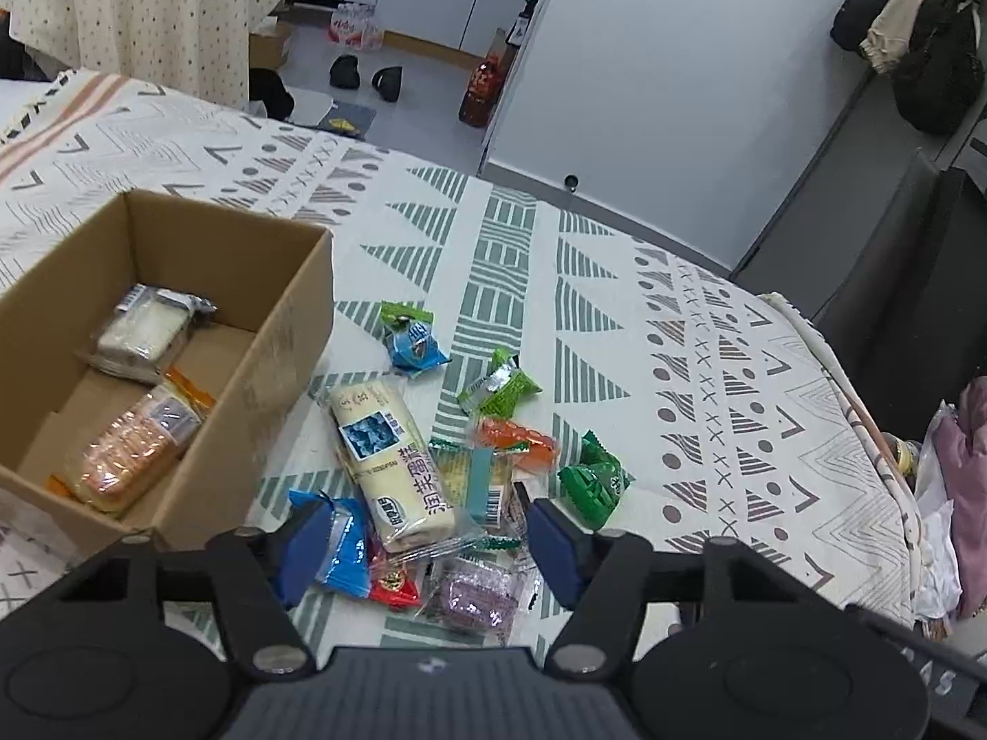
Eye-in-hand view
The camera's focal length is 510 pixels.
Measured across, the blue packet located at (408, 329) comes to 1.4 inches.
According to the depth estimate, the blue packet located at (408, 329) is 14.0 inches from the camera.
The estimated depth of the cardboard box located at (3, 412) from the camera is 8.1 inches.
